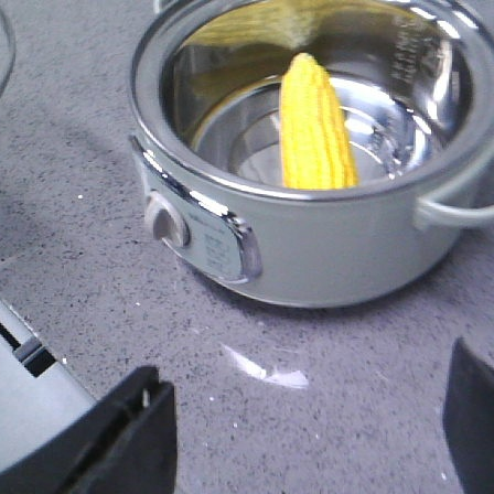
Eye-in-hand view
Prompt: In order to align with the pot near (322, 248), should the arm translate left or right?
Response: right

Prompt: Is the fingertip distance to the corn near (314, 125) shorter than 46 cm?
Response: yes

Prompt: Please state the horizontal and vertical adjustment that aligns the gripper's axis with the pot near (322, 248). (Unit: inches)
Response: 0.4 in to the right and 1.4 in down

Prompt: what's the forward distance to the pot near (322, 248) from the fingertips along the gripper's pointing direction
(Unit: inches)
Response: approximately 7.6 in

